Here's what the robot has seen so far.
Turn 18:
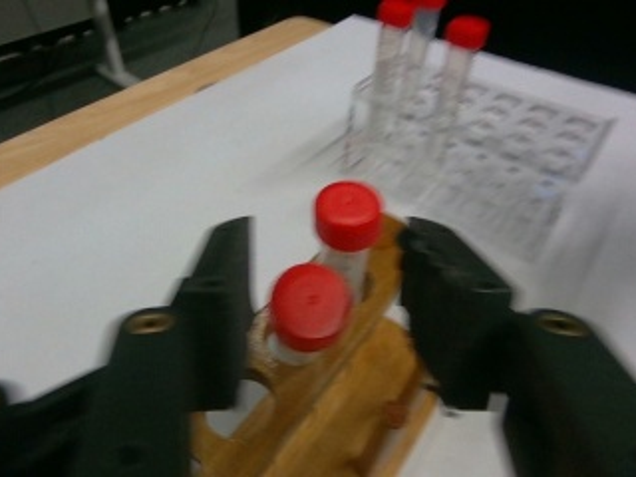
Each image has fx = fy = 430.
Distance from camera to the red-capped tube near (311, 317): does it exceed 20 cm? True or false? false
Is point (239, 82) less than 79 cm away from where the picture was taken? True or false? true
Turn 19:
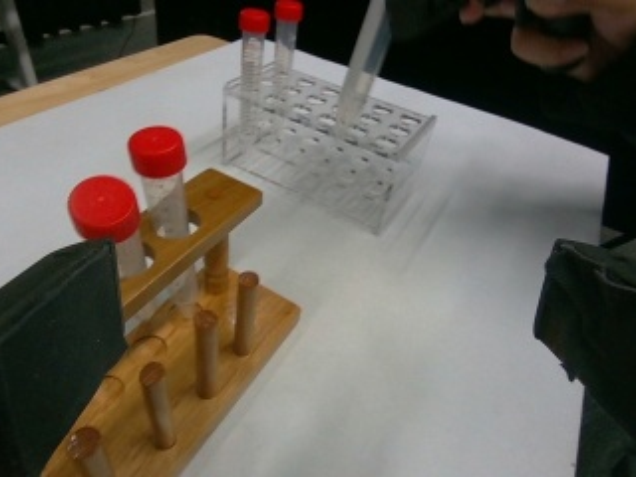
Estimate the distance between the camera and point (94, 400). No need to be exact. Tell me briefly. Maybe 20 cm.
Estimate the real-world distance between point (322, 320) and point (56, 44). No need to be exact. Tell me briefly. Around 234 cm.
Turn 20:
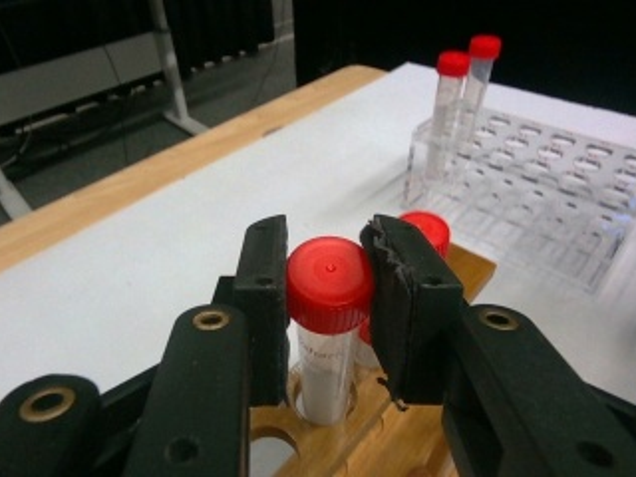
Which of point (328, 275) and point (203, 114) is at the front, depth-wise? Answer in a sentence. Point (328, 275) is closest.
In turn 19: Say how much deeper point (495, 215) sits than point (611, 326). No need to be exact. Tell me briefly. Around 31 cm deeper.
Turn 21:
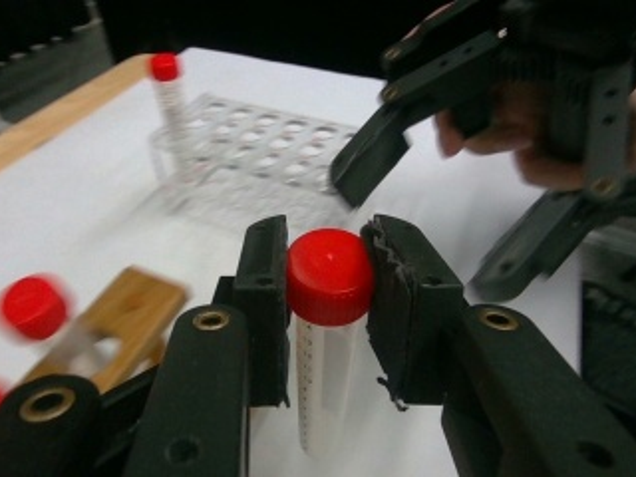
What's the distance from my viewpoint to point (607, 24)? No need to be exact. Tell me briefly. 15 cm from the camera.
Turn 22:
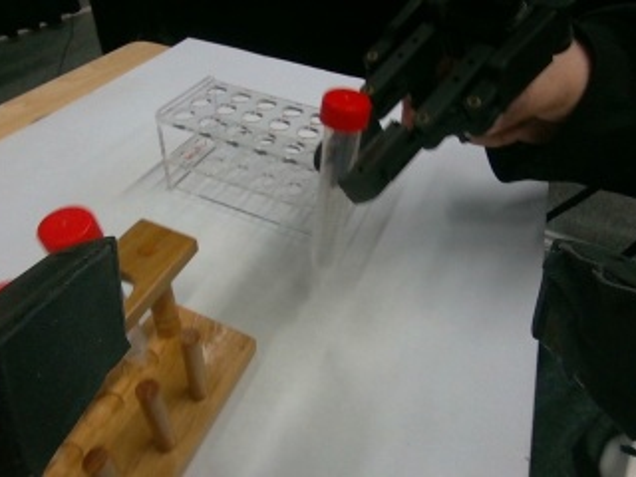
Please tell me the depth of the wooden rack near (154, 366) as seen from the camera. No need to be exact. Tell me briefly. Approximately 24 cm.
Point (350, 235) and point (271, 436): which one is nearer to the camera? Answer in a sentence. The closer one is point (271, 436).
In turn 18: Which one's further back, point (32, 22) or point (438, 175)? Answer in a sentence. The farther one is point (32, 22).
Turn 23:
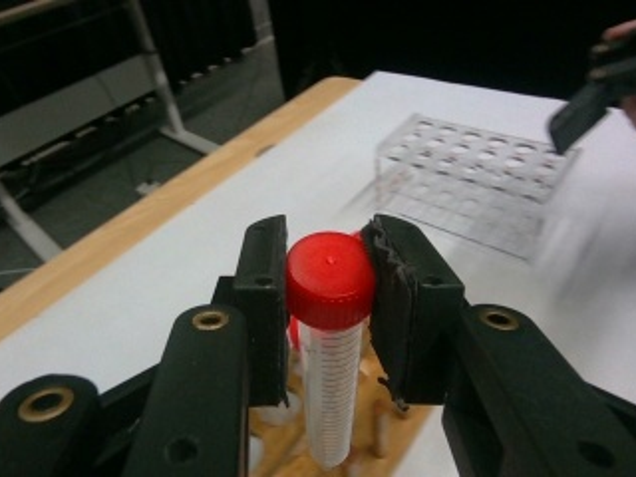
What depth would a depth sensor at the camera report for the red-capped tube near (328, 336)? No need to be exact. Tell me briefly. Depth: 10 cm.
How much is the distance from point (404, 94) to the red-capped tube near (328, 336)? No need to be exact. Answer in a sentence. It comes to 61 cm.
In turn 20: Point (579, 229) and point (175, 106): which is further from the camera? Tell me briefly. Farther: point (175, 106)
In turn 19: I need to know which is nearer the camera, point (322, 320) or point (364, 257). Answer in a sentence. That's point (322, 320).
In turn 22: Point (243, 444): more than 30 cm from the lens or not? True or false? false
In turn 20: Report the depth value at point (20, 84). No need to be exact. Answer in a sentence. That's 138 cm.
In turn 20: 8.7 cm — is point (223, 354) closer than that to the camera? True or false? true
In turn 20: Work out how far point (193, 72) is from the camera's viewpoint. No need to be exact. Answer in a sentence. It's about 227 cm away.
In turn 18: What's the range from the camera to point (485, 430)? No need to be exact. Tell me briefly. About 22 cm.
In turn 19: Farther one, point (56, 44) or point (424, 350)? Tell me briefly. Point (56, 44), I'd say.
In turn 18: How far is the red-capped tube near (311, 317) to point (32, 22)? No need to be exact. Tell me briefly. Somewhere around 179 cm.
